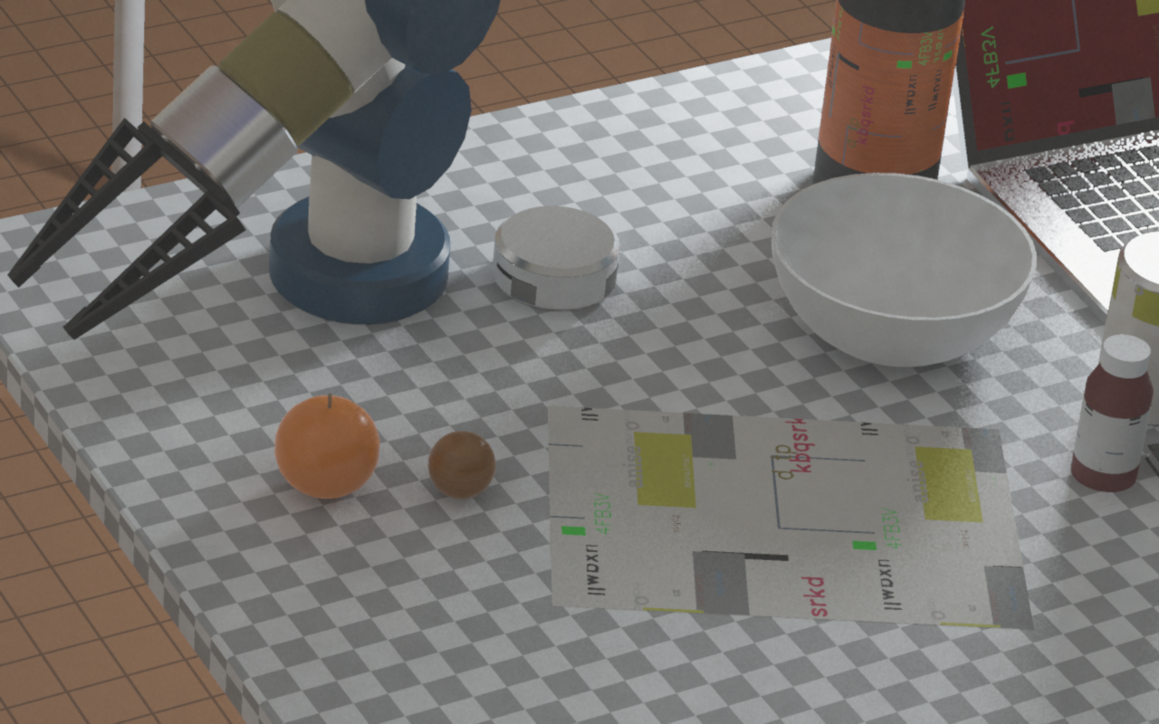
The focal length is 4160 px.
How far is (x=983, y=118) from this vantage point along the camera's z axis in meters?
2.976

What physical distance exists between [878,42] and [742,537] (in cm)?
41.5

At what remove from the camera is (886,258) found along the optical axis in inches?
112.37

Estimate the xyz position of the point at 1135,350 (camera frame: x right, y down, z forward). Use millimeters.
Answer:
(353, -7, 2642)

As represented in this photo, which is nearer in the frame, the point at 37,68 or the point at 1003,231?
the point at 1003,231

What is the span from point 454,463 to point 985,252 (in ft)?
1.468

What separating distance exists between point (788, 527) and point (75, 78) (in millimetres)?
1759

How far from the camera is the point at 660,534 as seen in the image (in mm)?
2607

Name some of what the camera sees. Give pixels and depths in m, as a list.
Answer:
- can (556, 258): 2.792 m
- bowl (901, 266): 2.853 m

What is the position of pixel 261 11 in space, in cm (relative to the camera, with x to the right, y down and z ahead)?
(-33.3, -36.7, 435.3)

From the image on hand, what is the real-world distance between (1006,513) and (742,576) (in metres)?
0.191

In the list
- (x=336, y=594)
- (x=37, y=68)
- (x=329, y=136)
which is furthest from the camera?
(x=37, y=68)

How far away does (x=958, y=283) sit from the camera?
2838 mm

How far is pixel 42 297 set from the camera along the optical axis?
276.8cm

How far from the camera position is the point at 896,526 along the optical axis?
2634 mm

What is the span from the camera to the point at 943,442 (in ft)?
8.901

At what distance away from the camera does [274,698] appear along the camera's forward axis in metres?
2.447

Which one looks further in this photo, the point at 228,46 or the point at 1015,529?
the point at 228,46
